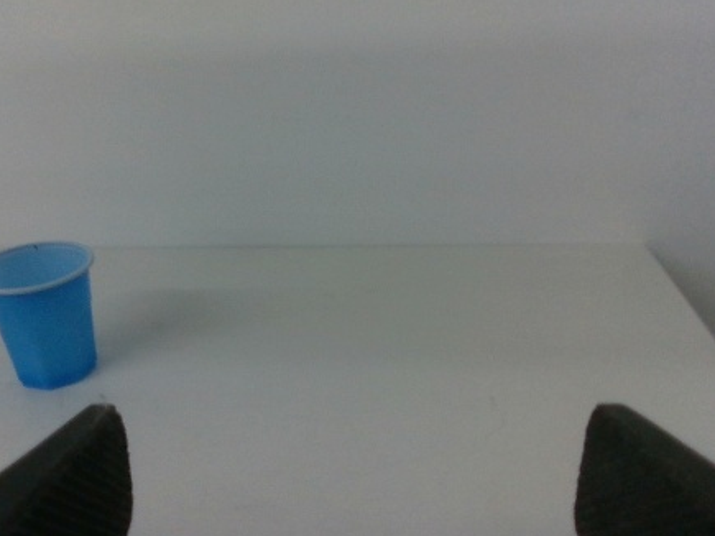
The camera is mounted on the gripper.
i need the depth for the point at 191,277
Roughly 609 mm from the viewpoint.
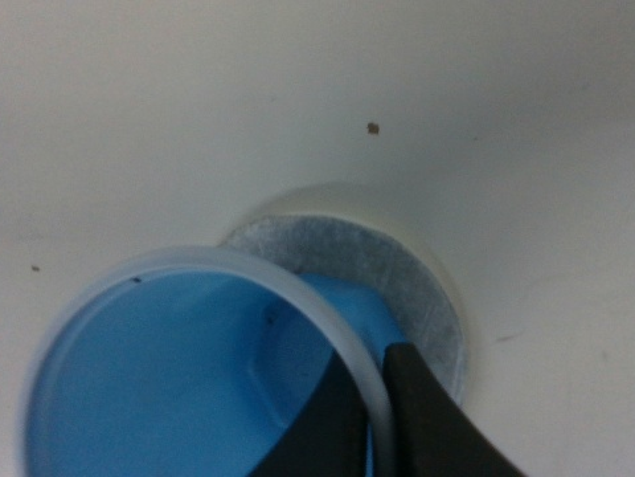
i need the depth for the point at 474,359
Roughly 163 mm from the viewpoint.
